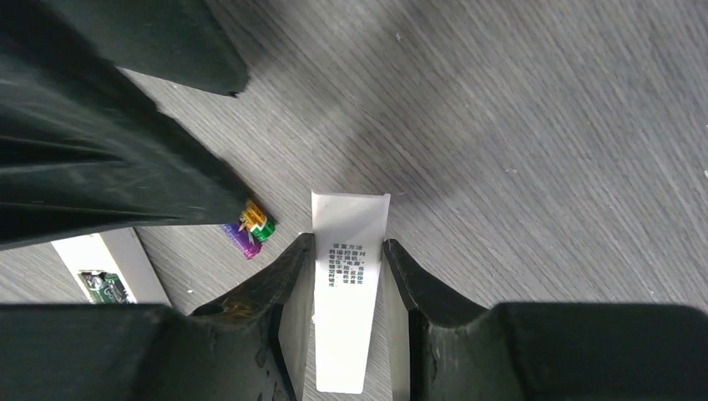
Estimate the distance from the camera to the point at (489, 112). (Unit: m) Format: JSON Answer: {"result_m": 0.144}
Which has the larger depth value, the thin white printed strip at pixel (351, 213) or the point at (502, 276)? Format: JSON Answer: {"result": "point at (502, 276)"}
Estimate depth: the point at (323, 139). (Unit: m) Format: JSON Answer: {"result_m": 0.158}
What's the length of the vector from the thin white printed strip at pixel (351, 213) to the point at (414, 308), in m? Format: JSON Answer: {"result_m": 0.068}
